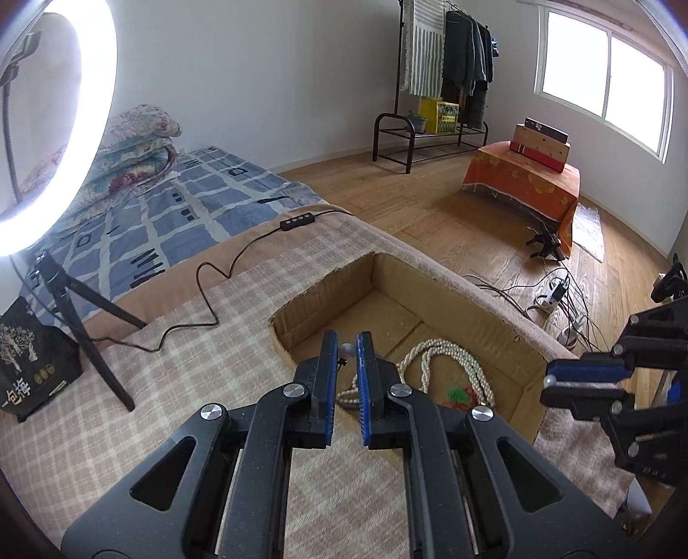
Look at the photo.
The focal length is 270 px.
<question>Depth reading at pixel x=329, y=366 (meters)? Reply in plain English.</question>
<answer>0.093 meters or so.</answer>
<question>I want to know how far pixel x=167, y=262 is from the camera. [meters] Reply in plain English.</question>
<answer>Roughly 0.432 meters.</answer>
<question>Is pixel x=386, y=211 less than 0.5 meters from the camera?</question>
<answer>no</answer>
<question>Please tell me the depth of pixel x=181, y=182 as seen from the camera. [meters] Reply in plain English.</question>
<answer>0.773 meters from the camera.</answer>
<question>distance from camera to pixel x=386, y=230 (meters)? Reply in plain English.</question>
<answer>That's 1.116 meters.</answer>
